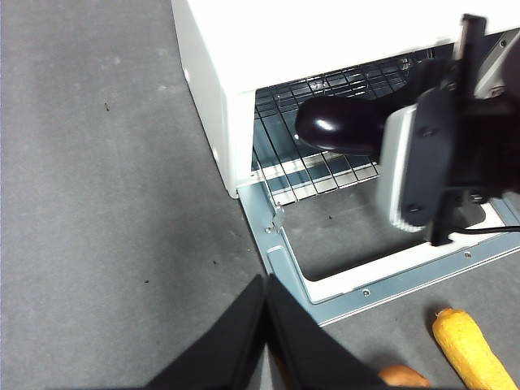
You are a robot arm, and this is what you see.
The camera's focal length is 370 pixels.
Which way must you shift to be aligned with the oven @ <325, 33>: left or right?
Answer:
Right.
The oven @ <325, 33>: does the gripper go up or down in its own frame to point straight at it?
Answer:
Up.
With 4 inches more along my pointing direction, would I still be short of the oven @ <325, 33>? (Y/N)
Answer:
Y.
